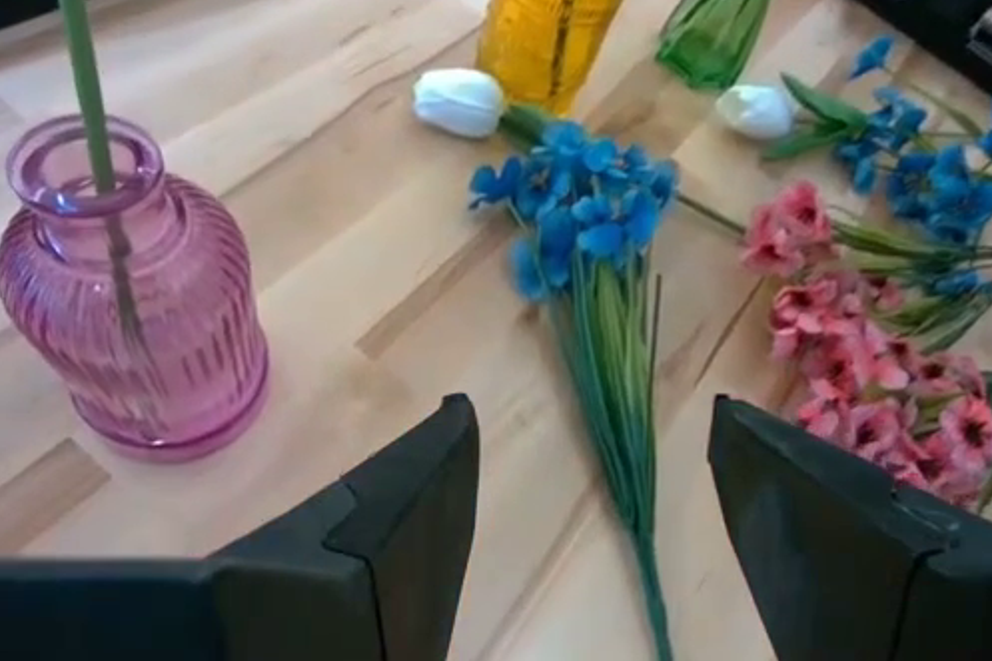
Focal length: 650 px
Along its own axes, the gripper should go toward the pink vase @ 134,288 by 11 centimeters to the left and 1 centimeter up.
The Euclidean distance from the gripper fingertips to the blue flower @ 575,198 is 22 centimeters.
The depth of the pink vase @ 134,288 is 16 centimeters.
